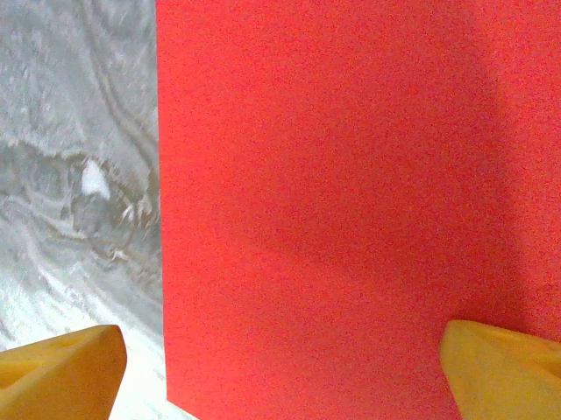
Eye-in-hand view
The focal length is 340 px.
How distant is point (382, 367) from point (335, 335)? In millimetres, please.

17 millimeters.

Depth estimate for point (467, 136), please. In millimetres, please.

82 millimeters.

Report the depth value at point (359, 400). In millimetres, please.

109 millimeters.

